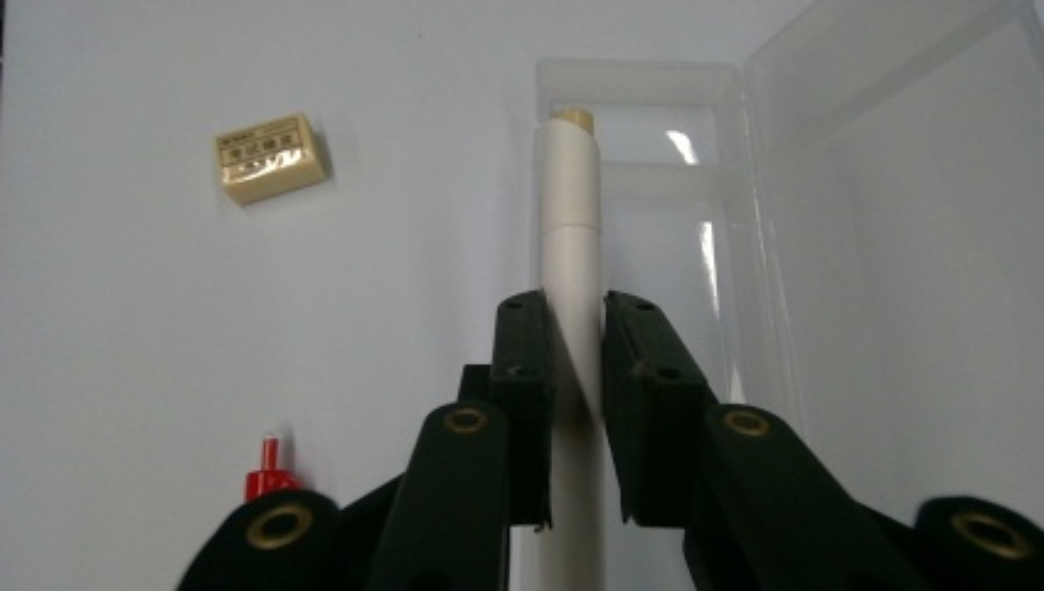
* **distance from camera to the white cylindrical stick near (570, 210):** 94 mm.
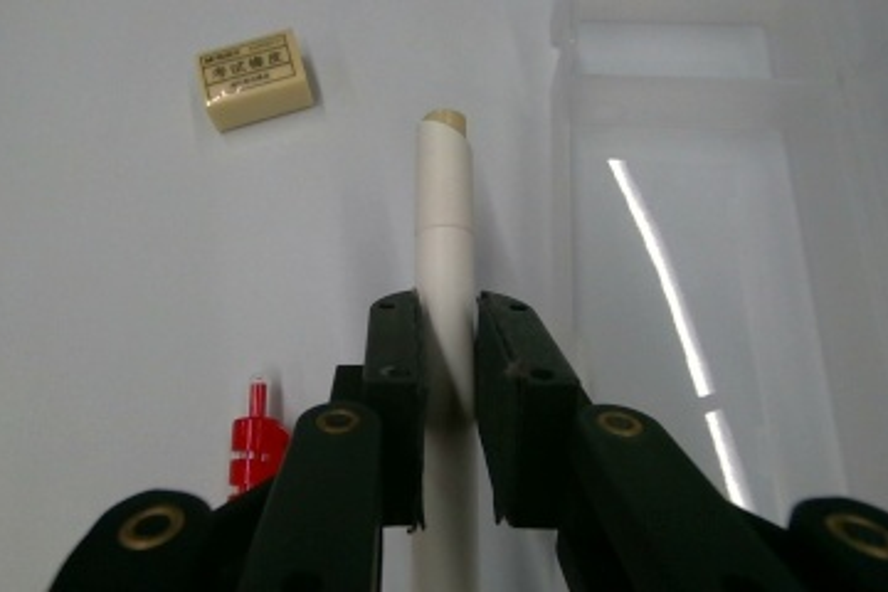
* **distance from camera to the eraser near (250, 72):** 162 mm.
